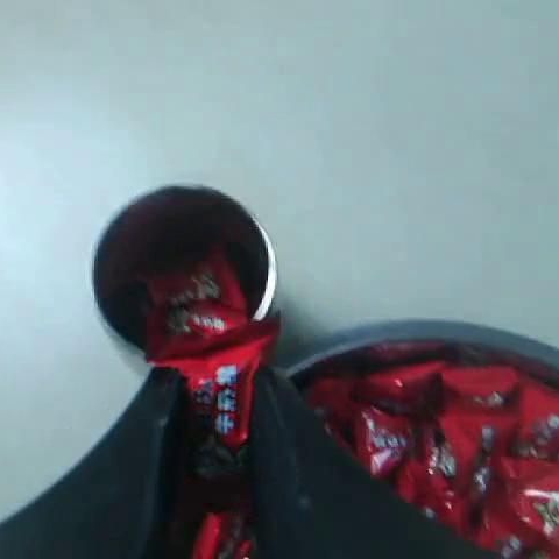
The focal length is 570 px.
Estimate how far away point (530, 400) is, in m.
0.228
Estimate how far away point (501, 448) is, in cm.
22.7
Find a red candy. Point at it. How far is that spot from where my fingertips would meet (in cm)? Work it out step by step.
Where the fingertips would meet: at (216, 407), depth ≈ 12.0 cm
Red candy: at (382, 436), depth ≈ 23.4 cm
Forward = object depth - fingertip depth = 23.4 - 12.0 = 11.4 cm
Right of the fingertips ≈ 6.7 cm
Down from the fingertips ≈ 4.1 cm
Total distance = √(forward² + right² + down²) = √(11.4² + 6.7² + 4.1²) = 13.8 cm
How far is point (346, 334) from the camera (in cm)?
23.2
